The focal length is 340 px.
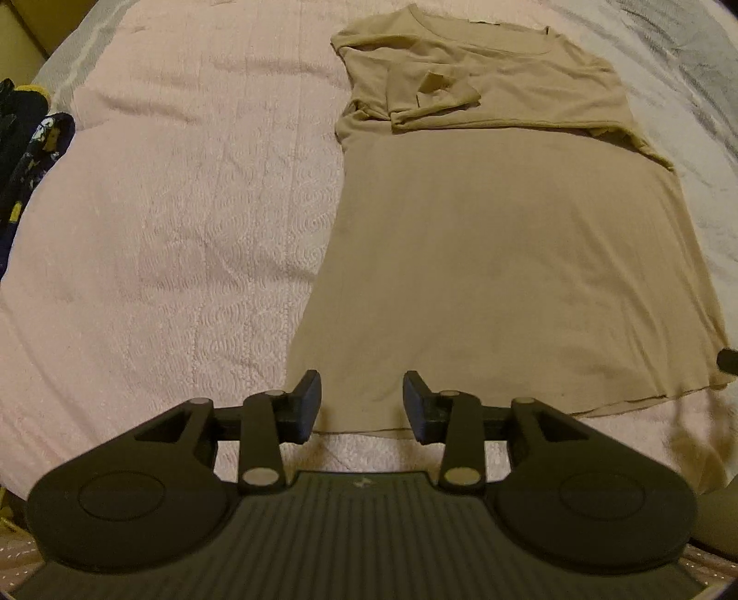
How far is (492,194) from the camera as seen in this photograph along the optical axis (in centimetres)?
25.7

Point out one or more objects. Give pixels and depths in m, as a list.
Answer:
- tan T-shirt [507,258]: 0.243 m
- bed [161,207]: 0.276 m

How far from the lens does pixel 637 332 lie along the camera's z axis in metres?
0.22

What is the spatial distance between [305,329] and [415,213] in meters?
0.12

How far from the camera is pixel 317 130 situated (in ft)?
0.94

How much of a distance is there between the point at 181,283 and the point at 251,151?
13.6cm

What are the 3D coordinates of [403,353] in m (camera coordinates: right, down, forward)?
(0.024, 0.031, 0.227)

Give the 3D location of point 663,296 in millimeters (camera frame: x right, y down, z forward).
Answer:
(267, -10, 227)

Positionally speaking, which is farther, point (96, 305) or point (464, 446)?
point (96, 305)

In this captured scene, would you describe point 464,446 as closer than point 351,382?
Yes

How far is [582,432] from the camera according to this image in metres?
0.07

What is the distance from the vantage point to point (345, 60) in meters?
0.30

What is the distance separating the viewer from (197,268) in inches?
10.10

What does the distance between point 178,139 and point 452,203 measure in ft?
0.95

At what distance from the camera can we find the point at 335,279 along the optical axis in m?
0.24

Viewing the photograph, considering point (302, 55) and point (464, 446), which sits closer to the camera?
point (464, 446)

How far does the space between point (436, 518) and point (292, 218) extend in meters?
0.25

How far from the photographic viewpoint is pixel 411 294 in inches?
9.41
